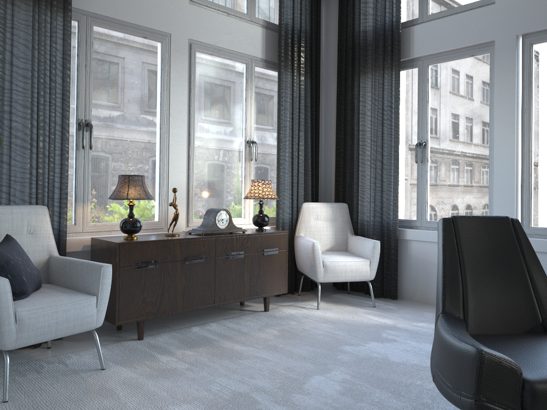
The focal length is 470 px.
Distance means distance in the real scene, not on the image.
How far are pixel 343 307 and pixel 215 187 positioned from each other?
4.62 ft

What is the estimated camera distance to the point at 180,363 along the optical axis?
8.18ft

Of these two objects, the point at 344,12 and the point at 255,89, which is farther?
the point at 344,12

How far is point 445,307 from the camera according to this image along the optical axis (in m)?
1.95

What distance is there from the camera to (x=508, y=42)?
11.5ft

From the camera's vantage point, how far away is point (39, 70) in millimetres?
2753

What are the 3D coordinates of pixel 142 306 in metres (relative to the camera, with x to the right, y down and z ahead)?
(-0.79, 0.72, 2.84)

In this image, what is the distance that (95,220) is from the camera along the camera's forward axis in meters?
3.17

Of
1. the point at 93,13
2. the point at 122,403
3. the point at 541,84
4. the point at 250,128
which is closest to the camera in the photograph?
the point at 122,403

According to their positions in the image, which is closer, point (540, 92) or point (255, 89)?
point (540, 92)

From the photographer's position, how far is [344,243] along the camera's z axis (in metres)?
4.26

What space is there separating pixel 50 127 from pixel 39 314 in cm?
119

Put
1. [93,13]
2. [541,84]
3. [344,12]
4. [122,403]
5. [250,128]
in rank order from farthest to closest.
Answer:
1. [344,12]
2. [250,128]
3. [541,84]
4. [93,13]
5. [122,403]

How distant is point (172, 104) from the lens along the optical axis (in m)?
3.55

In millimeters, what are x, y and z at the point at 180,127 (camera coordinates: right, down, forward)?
(-707, -442, 3592)

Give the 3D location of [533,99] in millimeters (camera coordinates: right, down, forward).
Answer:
(1875, -628, 3416)

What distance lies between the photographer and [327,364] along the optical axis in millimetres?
2485

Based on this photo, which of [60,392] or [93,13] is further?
[93,13]

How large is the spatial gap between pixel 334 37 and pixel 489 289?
3.32m

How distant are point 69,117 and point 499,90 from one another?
302cm

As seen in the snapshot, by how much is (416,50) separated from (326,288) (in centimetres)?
230

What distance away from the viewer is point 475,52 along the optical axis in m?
3.71

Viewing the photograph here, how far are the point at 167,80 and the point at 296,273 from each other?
203cm
